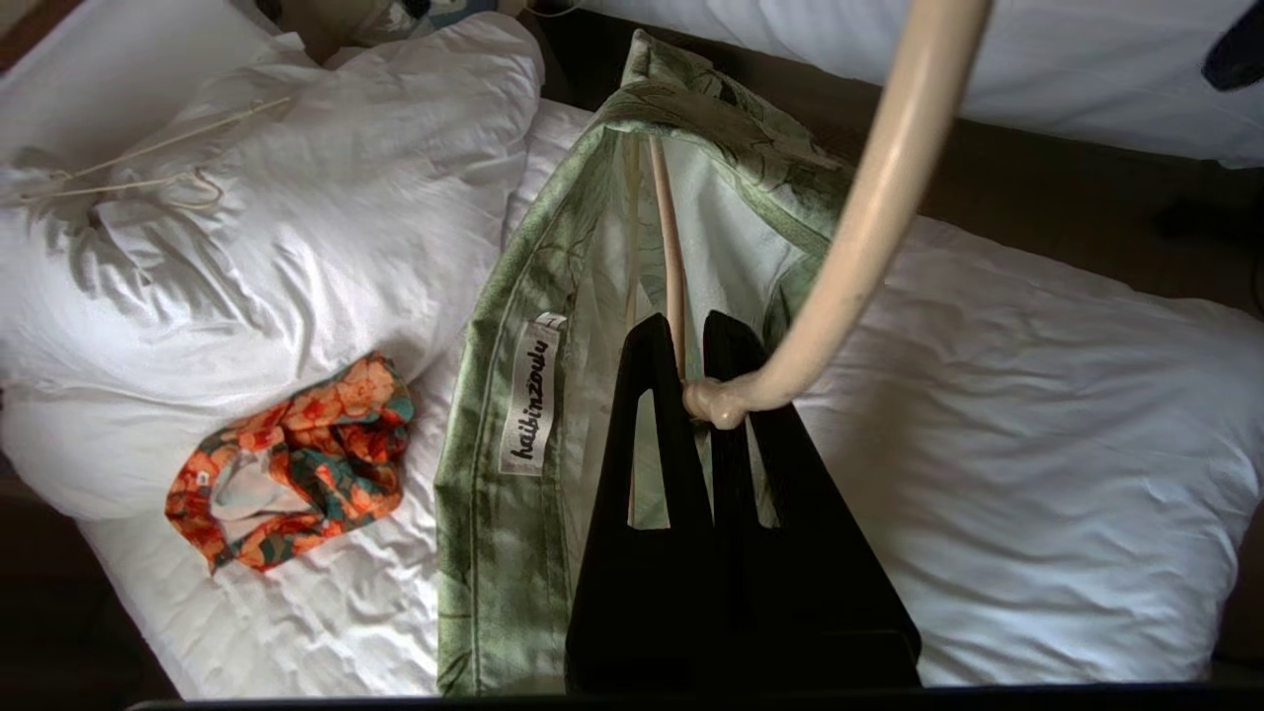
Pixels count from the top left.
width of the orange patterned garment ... 22.6 centimeters
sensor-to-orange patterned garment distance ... 91.9 centimeters
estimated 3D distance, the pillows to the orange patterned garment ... 37.5 centimeters
